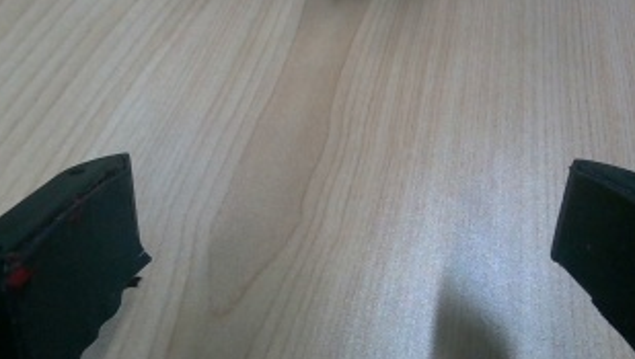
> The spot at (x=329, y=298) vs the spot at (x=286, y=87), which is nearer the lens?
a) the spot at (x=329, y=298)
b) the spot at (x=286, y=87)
a)
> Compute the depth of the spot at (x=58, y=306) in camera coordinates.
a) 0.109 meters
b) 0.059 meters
b)
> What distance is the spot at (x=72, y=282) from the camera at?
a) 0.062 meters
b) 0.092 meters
a)
